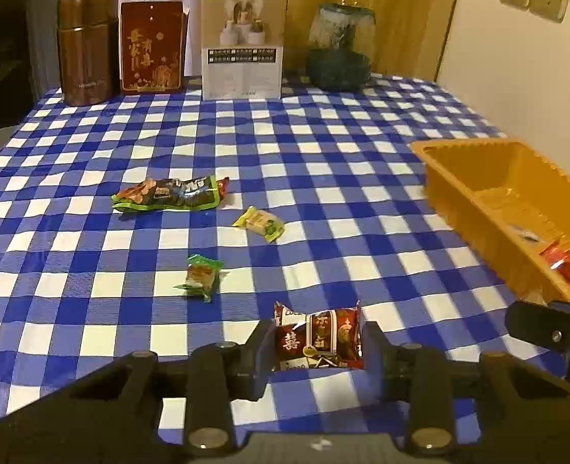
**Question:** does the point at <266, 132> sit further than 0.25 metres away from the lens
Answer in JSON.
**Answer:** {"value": true}

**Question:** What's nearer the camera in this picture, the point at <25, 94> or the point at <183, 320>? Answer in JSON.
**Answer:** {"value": "point at <183, 320>"}

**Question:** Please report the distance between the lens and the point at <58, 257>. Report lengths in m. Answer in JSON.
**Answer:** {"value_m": 0.301}

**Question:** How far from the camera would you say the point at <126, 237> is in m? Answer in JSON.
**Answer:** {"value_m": 0.330}

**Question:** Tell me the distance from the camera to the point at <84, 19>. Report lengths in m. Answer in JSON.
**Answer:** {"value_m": 0.474}

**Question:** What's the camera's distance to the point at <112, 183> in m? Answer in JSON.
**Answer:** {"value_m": 0.392}

